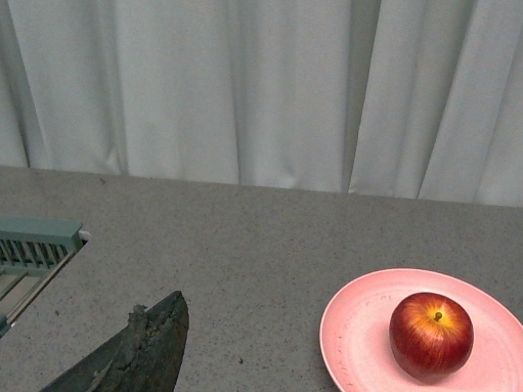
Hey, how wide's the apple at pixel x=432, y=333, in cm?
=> 7.9 cm.
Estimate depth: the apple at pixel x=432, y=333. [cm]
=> 37.0 cm.
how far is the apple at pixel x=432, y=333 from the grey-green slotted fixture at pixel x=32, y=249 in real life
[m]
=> 0.570 m.
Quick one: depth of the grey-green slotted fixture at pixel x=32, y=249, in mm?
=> 592 mm.
